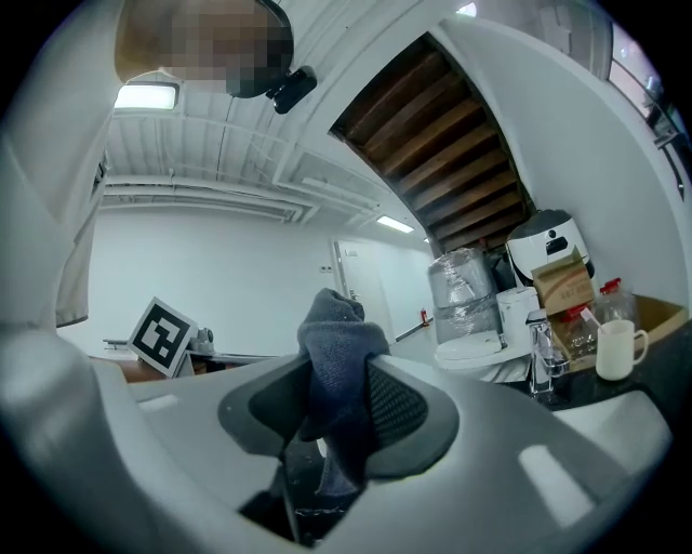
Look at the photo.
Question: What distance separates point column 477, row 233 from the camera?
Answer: About 175.5 cm.

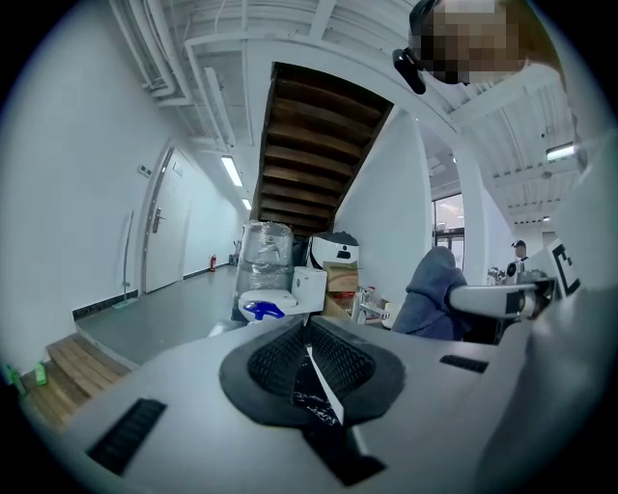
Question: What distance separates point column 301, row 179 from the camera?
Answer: About 186.4 cm.

